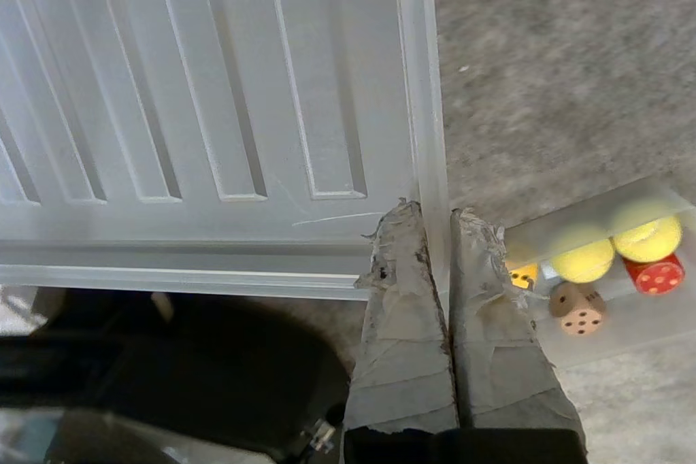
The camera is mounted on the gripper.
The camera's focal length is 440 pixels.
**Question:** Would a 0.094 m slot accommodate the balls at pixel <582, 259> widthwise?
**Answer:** yes

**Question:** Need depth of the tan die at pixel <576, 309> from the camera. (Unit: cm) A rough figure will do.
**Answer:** about 52 cm

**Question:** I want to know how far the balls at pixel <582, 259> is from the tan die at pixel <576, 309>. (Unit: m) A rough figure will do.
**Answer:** about 0.08 m

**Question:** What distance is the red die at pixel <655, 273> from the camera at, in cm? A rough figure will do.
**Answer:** about 47 cm

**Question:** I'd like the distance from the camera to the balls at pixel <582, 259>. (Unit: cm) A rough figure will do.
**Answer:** about 46 cm

